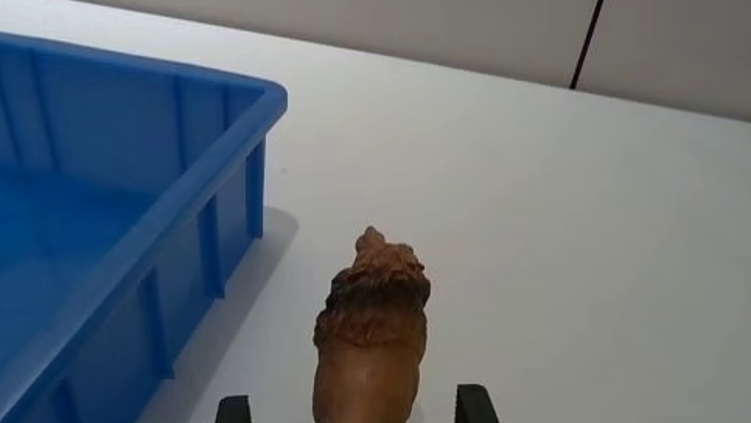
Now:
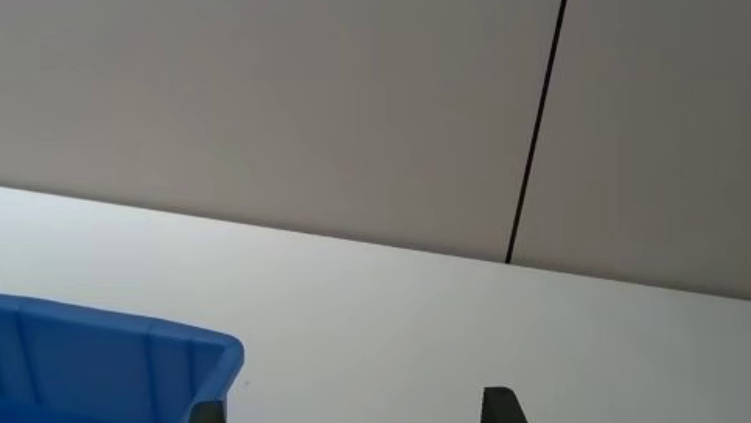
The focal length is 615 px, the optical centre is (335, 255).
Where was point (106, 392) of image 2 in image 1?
[130, 153]
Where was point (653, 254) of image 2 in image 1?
[740, 83]
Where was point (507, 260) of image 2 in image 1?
[573, 85]
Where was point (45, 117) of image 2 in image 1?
out of view
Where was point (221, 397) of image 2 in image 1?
[260, 132]
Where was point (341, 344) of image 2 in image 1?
[387, 145]
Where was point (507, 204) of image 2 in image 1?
[578, 18]
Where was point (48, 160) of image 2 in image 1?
out of view
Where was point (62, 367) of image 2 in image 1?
[82, 122]
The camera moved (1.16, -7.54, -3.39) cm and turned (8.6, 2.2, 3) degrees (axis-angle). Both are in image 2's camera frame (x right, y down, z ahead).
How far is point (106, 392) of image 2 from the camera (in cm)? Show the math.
Same point in image 1: (130, 153)
Lens distortion: small
Without the rotation = (130, 153) rotated by (-8.6, -2.2, -3) degrees = (103, 257)
Parallax in y = 257 − 392 = -135 px
Pixels from centre = 257 − 255 = 2 px
Depth = (focal length × move down − pixels from centre × move ahead) ÷ parallax = (615 × (-7.54) − 2 × (-3.39)) ÷ (-135) = (-4637.1 − (-6.78)) ÷ (-135) = -4630.32 ÷ (-135) = 34.3 cm
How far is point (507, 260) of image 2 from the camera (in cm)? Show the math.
Same point in image 1: (573, 85)
Lens distortion: small
Without the rotation = (573, 85) rotated by (-8.6, -2.2, -3) degrees = (533, 172)
Parallax in y = 172 − 260 = -88 px
Pixels from centre = 172 − 255 = -83 px
Depth = (focal length × move down − pixels from centre × move ahead) ÷ parallax = (615 × (-7.54) − (-83) × (-3.39)) ÷ (-88) = (-4637.1 − 281.37) ÷ (-88) = -4918.47 ÷ (-88) = 55.9 cm
